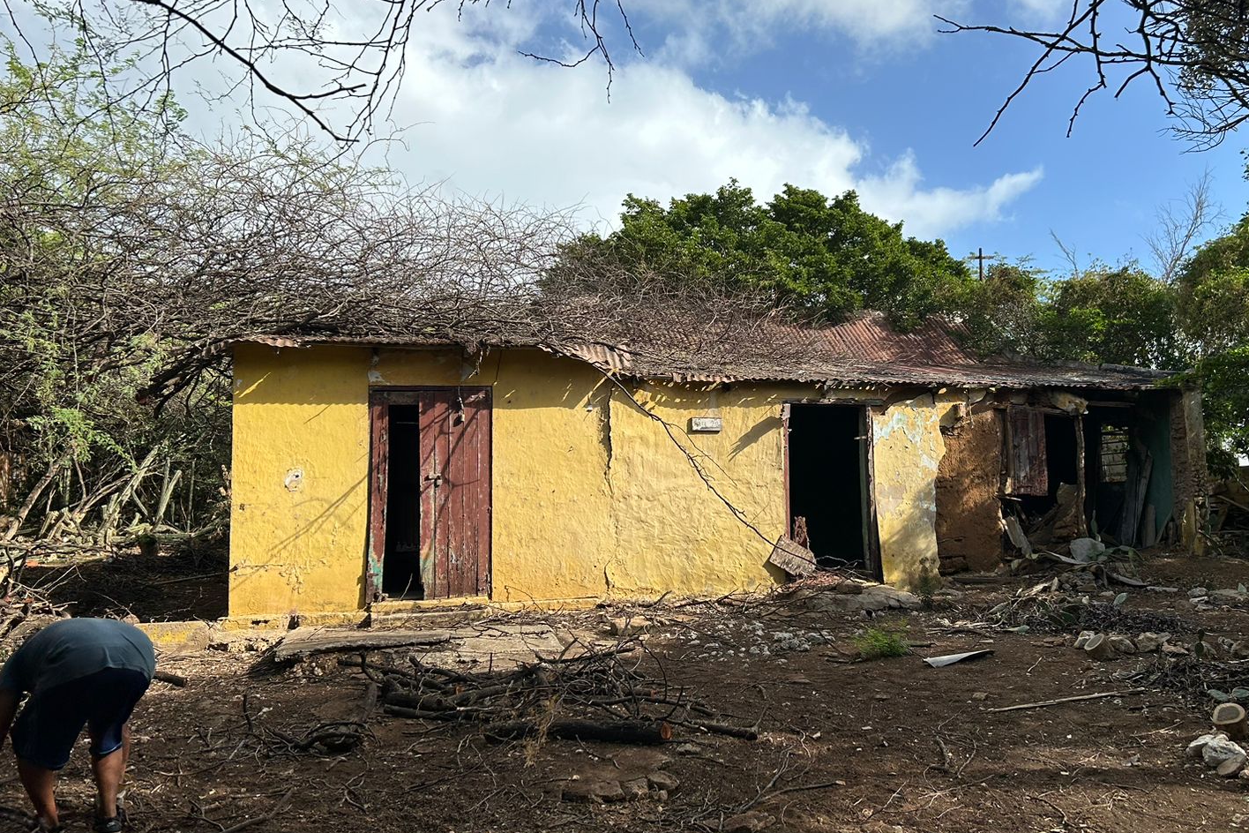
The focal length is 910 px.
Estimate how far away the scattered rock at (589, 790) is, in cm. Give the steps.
Endpoints: (561, 790), (624, 791)
True span ≈ 30.2 cm
Span in the image = √((624 - 561)² + (791 - 790)²) = 63 px
Distance from the camera = focal length · true span / span in the image = 910 · 30.2 / 63 = 436.2 cm
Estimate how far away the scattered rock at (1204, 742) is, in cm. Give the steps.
Endpoints: (1186, 754), (1226, 738)
True span ≈ 23.1 cm
Span in the image = √((1226 - 1186)² + (754 - 738)²) = 43 px
Distance from the camera = focal length · true span / span in the image = 910 · 23.1 / 43 = 488.9 cm
